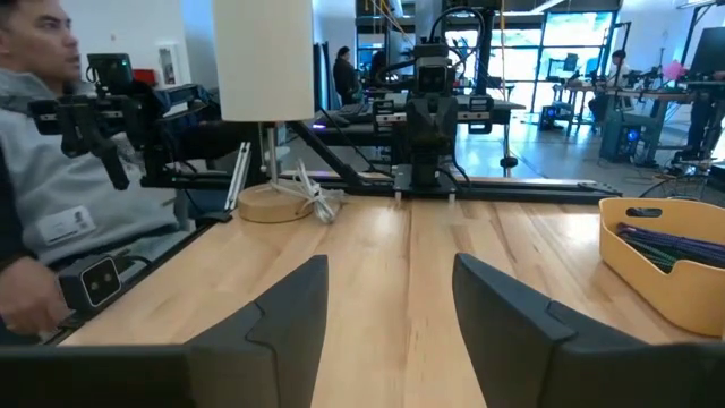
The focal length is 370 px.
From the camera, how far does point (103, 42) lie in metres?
4.05

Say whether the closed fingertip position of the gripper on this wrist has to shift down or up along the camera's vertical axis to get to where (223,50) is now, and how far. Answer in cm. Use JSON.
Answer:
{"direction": "up", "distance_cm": 25.3}

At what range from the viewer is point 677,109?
4.31m

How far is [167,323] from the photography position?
37.9cm

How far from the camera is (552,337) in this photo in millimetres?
62

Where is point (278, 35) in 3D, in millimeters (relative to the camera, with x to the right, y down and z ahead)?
(-122, -252, 540)

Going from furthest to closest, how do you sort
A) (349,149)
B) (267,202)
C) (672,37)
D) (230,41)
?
(672,37) > (349,149) > (267,202) > (230,41)

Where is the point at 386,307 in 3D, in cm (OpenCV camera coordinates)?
(2.9, 11.2, 40.5)

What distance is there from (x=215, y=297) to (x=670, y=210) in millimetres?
599

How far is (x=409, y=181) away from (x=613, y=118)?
4898 millimetres

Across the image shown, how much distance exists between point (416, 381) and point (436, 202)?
1.513ft

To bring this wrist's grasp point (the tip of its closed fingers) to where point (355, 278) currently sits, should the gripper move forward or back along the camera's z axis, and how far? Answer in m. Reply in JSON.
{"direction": "forward", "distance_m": 0.353}

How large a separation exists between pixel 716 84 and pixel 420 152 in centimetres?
471.7

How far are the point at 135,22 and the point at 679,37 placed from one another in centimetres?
610.4

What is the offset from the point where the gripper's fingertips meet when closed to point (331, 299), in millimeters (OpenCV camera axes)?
(-44, 89, 310)

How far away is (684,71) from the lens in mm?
3996

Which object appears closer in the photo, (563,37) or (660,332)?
(660,332)

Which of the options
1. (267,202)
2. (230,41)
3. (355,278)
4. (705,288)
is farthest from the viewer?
(267,202)

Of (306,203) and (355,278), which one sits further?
(306,203)

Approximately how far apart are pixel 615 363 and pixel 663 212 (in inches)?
23.03

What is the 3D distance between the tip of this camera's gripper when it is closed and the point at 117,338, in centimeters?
36.8

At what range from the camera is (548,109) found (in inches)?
194.90

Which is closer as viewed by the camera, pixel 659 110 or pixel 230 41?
pixel 230 41

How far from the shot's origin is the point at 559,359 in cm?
6.0

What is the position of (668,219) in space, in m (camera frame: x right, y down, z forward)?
(0.419, 0.018, 0.492)

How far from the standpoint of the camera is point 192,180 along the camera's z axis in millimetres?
836

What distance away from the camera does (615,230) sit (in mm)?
489
